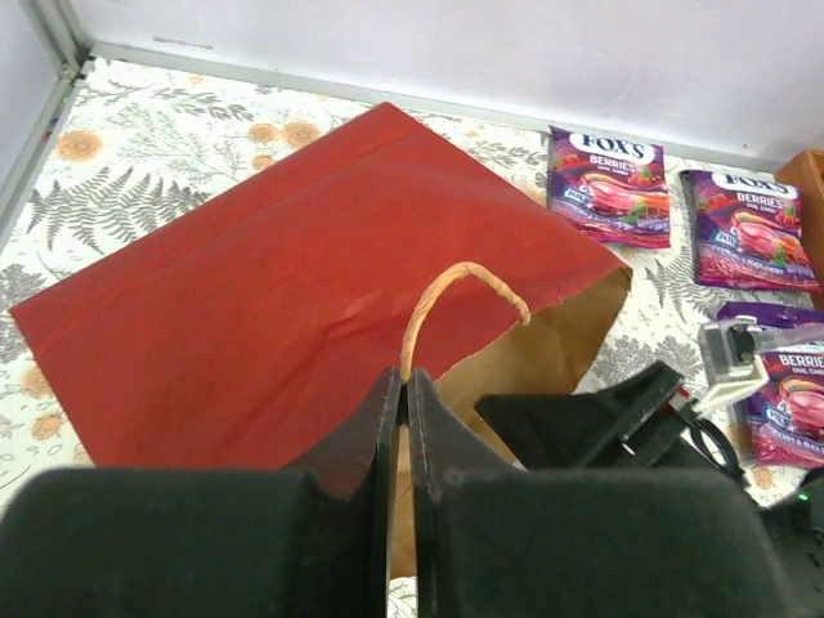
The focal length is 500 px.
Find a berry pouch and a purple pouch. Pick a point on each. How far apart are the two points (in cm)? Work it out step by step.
Berry pouch: at (608, 186), depth ≈ 54.2 cm
Purple pouch: at (748, 218), depth ≈ 54.9 cm
Offset in the image plane ≈ 16.3 cm
Depth offset = 54.9 - 54.2 = 0.7 cm
Total distance = √(offset in the image plane² + depth offset²) = √(16.3² + 0.7²) = 16.3 cm
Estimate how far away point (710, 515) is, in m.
0.03
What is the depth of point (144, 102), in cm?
51.9
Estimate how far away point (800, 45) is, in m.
0.52
